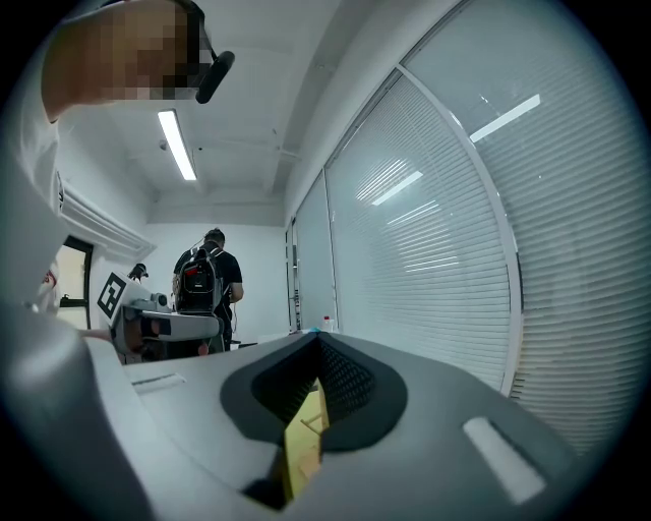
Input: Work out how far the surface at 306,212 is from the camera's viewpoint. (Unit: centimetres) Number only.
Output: 193.1
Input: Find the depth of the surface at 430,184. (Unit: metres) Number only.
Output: 0.522
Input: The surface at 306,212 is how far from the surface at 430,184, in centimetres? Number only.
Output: 157.9
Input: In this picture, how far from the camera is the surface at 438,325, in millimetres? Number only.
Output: 491
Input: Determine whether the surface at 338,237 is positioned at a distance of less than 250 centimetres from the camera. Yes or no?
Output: Yes
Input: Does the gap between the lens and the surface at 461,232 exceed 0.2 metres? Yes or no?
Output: Yes
